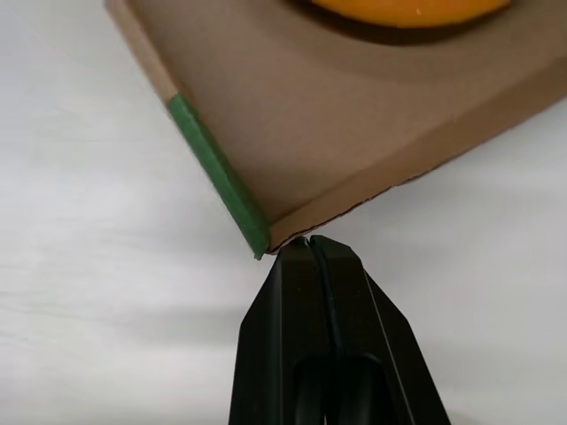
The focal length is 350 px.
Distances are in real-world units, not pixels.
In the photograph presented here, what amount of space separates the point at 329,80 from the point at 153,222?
0.081m

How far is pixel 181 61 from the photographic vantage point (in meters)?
0.114

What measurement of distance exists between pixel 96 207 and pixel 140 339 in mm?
52

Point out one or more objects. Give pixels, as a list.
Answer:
- green strip (218,173)

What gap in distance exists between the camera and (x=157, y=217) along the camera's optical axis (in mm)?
126

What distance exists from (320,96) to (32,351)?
142 mm

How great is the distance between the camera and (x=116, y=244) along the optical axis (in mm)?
126

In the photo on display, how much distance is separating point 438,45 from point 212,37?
8.1cm

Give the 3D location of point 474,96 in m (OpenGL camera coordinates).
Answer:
(0.070, 0.043, -0.128)

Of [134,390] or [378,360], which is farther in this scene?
[134,390]

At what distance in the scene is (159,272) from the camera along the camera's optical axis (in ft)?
0.418

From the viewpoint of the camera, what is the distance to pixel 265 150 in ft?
0.405

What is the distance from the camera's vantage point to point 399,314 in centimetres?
6.8

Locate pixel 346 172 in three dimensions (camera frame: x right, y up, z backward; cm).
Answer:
(2.2, 1.5, -12.7)

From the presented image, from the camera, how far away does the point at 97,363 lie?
0.429ft

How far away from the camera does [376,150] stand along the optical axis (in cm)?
12.7
